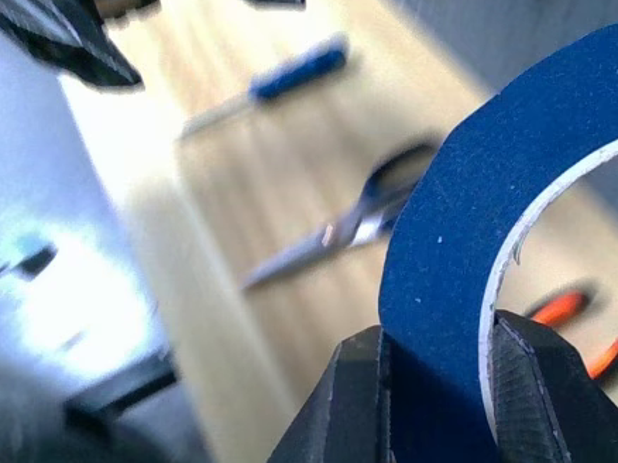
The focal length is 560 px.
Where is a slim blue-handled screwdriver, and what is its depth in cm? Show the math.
Pixel: (325, 59)
Edge pixels: (183, 130), (346, 49)
Size in pixels = sqrt((346 - 183)^2 + (130 - 49)^2) = 182 px
Actual size: about 14.5 cm
Distance = focal length * actual size / size in pixels = 560 * 14.5 / 182 = 44.6 cm
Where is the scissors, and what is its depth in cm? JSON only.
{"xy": [368, 222], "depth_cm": 37.1}
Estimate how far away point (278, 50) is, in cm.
46.4
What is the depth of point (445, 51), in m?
0.447
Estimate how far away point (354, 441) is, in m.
0.067
